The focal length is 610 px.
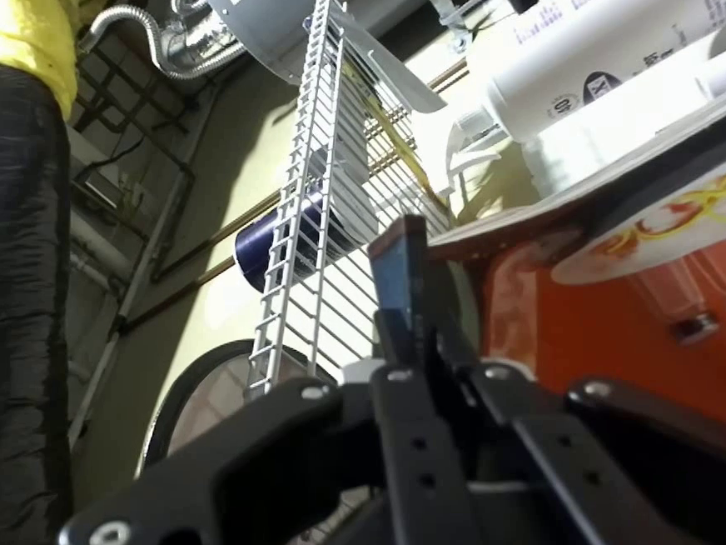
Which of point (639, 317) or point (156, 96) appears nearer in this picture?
point (639, 317)

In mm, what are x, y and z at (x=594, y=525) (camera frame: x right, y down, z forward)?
(29, 32, 80)

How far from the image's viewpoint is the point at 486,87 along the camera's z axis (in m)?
0.449

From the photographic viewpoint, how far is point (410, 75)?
2.866 feet

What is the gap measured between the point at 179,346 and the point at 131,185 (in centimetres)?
83.6

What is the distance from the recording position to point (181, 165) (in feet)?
6.390

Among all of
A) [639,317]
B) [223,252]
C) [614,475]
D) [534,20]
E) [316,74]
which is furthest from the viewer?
[223,252]

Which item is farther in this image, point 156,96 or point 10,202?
point 156,96

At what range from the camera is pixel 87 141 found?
1.843m

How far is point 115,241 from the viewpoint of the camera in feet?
5.610

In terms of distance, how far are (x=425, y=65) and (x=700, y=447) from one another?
50.45 inches

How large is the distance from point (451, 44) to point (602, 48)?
89.4 cm

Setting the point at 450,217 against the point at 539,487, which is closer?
the point at 539,487

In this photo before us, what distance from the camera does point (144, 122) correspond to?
2.054m

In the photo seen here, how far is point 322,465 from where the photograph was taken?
12.2cm

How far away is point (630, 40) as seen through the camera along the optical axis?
1.396 feet

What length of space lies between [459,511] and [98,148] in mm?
2029

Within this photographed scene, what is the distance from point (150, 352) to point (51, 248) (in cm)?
33.6

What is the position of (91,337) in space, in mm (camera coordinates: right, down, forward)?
(-669, 161, 1448)

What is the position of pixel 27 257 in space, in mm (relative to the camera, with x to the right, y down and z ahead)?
(-601, -26, 1043)

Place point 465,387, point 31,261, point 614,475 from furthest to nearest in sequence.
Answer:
point 31,261
point 465,387
point 614,475

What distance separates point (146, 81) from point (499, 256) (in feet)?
7.127

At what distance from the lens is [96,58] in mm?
1982
